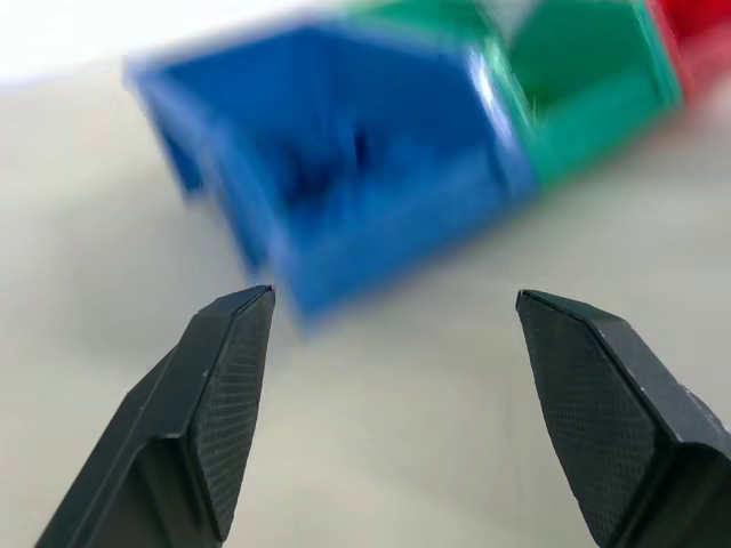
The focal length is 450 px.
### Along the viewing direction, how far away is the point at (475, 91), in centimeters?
approximately 18.9 centimeters

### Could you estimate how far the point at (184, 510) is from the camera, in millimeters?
approximately 61 millimeters

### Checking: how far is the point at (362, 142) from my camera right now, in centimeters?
approximately 26.5 centimeters

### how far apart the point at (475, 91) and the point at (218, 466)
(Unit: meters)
approximately 0.176 meters

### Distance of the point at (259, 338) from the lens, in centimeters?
approximately 8.9 centimeters

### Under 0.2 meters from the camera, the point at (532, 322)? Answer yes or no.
yes

